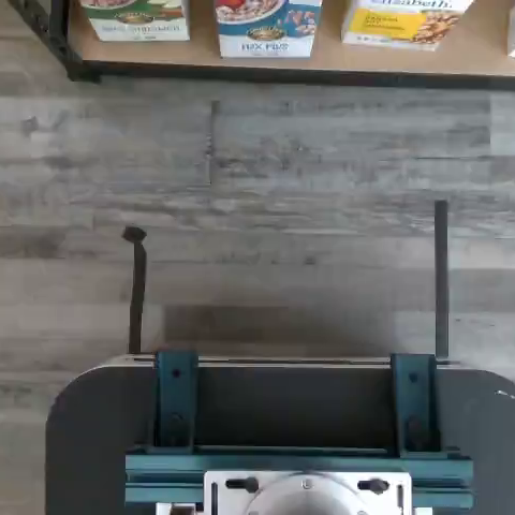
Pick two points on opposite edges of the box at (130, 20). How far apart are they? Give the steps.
Real size ≈ 12.5 cm
Edge pixels: (90, 20), (187, 20)
Size in the image = 187 - 90 = 97 px
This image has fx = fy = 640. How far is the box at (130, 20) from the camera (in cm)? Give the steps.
Distance from the camera = focal length × real size / size in the image = 640 × 12.5 / 97 = 82.5 cm
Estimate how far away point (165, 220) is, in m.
0.993
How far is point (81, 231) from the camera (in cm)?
99.7
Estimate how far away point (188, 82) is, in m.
0.998
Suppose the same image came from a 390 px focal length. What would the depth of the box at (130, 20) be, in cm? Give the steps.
Distance from the camera = focal length × real size / size in the image = 390 × 12.5 / 97 = 50.3 cm
